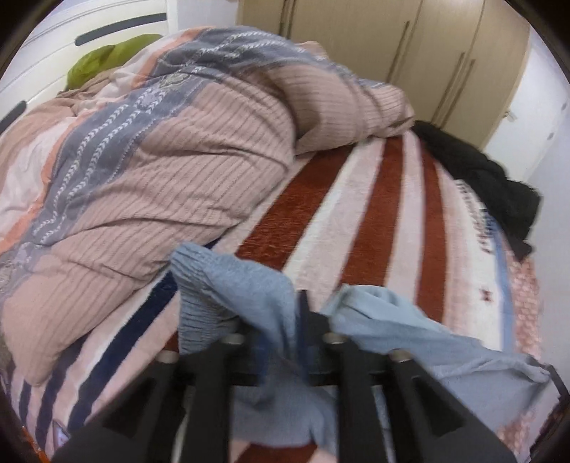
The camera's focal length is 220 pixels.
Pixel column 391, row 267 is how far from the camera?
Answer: 13.0 in
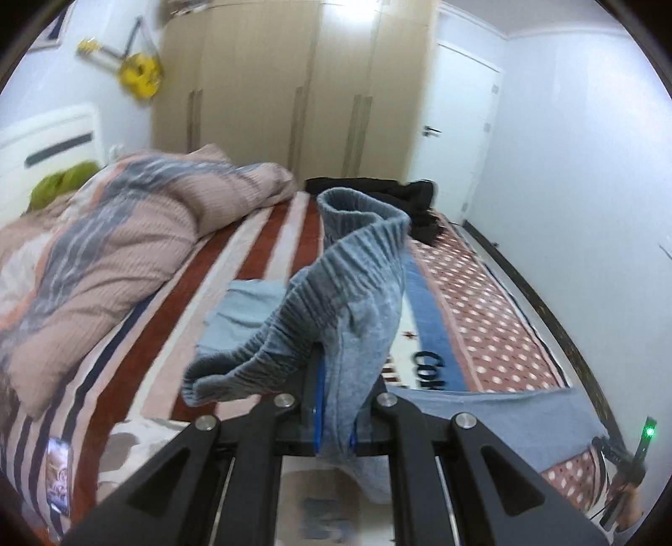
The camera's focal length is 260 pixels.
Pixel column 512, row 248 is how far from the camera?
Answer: 77.2 in
